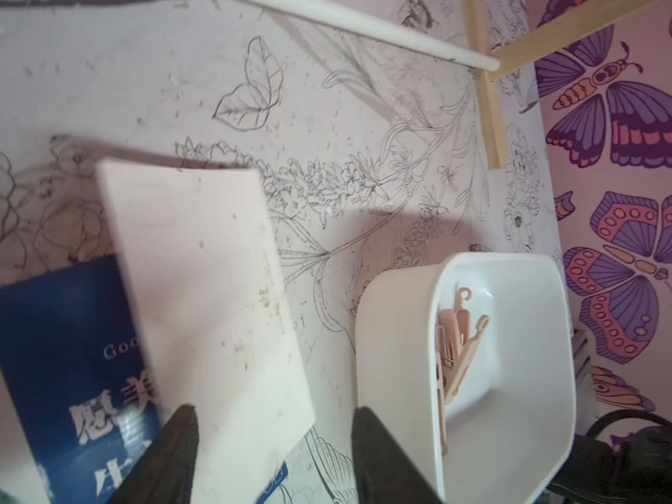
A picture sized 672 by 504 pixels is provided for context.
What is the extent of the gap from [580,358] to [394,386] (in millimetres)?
560

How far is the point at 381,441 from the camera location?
8.2 cm

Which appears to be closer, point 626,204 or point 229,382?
point 229,382

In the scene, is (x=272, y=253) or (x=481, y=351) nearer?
(x=272, y=253)

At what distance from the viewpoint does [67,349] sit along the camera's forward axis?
107 mm

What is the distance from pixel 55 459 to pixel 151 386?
0.040 metres

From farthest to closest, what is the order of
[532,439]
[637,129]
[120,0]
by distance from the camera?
[637,129] > [532,439] > [120,0]

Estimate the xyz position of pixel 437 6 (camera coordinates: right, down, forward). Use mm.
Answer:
(109, -256, 372)

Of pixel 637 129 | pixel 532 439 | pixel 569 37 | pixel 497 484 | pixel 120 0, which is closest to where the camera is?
pixel 120 0

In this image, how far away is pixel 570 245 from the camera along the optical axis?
0.651 metres

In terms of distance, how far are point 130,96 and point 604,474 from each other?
1.664 ft

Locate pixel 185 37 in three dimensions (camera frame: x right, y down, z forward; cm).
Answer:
(-8.3, -11.1, 15.8)

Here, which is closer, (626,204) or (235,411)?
(235,411)

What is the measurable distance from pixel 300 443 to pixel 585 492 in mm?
340

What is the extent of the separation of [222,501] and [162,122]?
0.178 metres

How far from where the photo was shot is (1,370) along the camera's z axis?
93mm

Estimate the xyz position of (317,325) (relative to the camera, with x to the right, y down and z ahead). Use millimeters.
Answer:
(-15, 46, 212)

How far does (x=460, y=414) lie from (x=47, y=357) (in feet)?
1.094

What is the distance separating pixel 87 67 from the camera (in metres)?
0.124

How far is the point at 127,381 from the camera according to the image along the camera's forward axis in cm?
12.0

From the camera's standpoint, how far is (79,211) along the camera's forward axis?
119mm

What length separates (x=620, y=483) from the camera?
1.165 ft

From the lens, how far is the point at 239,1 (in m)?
0.184
